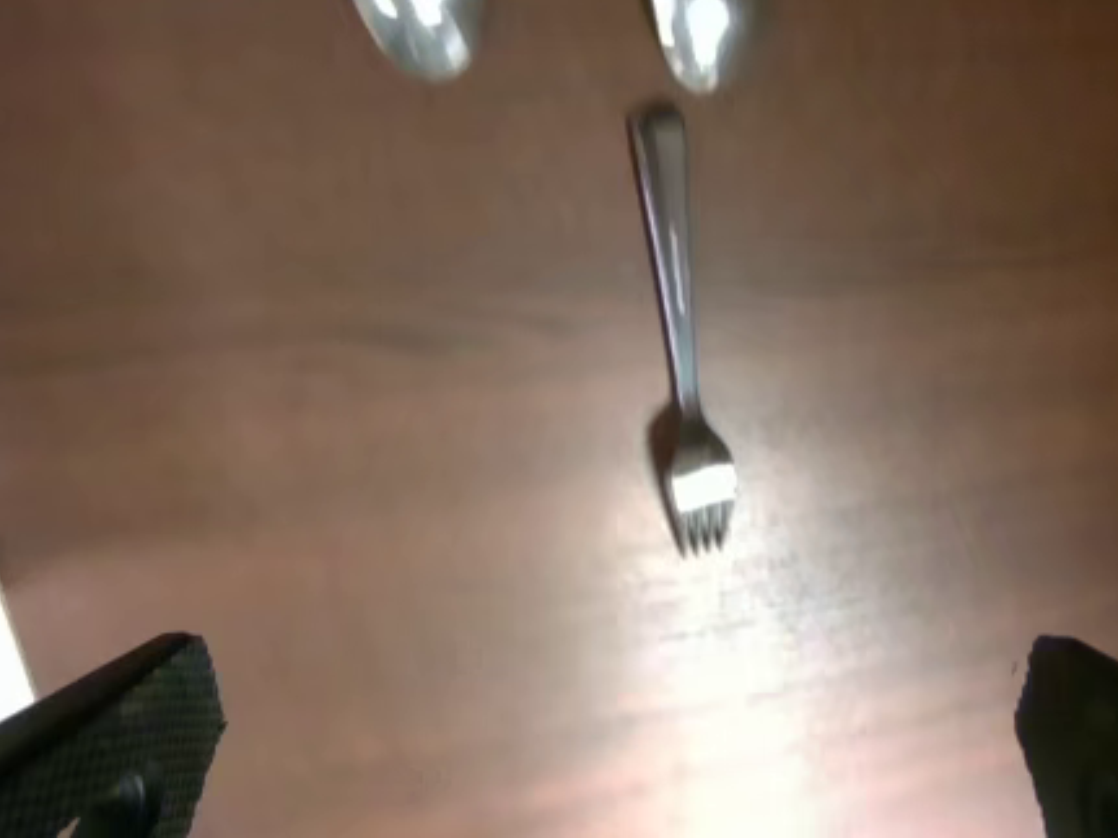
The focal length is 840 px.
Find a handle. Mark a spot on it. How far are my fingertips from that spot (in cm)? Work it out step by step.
Where the fingertips would meet: at (608, 677), depth ≈ 9.5 cm
Handle: at (654, 125), depth ≈ 29.9 cm
Ahead = object depth - fingertip depth = 29.9 - 9.5 = 20.4 cm
Right of the fingertips ≈ 1.6 cm
Down from the fingertips ≈ -12.1 cm
Distance = √(ahead² + right² + down²) = √(20.4² + 1.6² + (-12.1)²) = 23.8 cm
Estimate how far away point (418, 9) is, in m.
0.268
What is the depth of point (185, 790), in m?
0.089
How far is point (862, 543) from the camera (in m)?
0.388
